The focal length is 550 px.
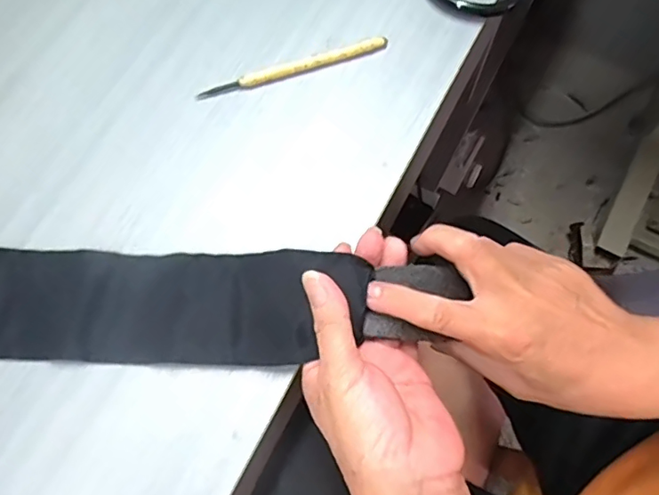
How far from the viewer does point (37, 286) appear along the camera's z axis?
0.36 meters

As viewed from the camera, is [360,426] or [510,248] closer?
[360,426]

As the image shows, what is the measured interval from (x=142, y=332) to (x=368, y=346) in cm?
14.2

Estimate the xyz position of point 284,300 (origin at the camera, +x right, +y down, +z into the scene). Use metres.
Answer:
(-0.027, 0.032, 0.333)

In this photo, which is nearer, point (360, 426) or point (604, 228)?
point (360, 426)

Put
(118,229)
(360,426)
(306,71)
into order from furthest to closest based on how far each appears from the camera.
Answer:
1. (306,71)
2. (118,229)
3. (360,426)

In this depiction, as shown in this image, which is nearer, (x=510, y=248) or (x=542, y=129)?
(x=510, y=248)

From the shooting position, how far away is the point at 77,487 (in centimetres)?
31.9

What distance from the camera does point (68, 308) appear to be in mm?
352

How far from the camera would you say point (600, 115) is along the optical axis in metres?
1.27

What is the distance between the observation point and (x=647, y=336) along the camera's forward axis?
1.008ft

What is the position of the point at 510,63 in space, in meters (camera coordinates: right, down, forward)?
(0.404, -0.411, 1.233)

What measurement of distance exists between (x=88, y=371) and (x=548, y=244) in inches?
40.85

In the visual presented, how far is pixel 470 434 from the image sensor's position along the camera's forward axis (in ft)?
2.22

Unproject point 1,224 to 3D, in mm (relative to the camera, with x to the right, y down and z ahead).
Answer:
(-220, -15, 369)

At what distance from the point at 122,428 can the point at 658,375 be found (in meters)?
0.31

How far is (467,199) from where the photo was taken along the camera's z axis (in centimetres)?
122.1

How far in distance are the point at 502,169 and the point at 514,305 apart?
96.0 cm

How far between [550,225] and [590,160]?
16.2cm

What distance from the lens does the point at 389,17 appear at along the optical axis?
437 millimetres

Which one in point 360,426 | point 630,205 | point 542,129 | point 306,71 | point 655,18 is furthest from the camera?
point 542,129

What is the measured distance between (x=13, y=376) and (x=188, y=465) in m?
0.12

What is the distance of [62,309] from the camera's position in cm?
35.1
